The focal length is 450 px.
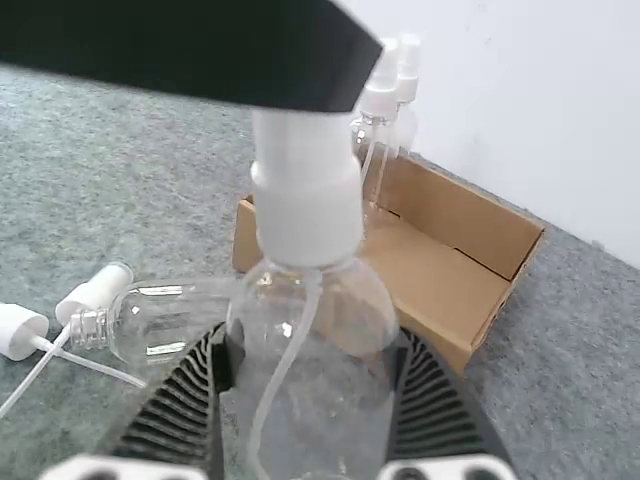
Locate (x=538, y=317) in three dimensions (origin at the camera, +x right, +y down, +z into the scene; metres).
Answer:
(0.152, 0.056, 0.330)

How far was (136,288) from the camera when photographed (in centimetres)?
26.5

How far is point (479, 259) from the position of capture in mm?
351

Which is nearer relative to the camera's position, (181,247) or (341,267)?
(341,267)

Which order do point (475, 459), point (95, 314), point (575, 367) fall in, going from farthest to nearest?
1. point (575, 367)
2. point (95, 314)
3. point (475, 459)

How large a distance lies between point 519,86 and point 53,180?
1.270ft

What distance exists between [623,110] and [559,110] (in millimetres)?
48

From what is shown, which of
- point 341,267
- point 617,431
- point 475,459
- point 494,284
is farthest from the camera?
point 494,284

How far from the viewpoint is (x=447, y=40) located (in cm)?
42.3

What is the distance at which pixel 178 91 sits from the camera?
7.6cm

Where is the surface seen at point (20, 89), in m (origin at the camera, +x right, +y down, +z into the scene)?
(-0.283, -0.138, 0.411)

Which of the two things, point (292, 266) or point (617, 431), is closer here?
point (292, 266)

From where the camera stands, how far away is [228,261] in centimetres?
30.0

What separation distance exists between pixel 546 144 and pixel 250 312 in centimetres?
38.5

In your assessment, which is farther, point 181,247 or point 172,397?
point 181,247

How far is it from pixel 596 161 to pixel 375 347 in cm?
37.0

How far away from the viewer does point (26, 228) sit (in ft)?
0.929

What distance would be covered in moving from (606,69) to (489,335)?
0.776 feet

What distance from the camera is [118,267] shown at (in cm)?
25.8

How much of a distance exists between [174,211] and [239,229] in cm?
8.0

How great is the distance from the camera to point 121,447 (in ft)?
0.259

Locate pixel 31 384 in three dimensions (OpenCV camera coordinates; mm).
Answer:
(-139, 67, 210)

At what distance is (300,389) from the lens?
0.109 m
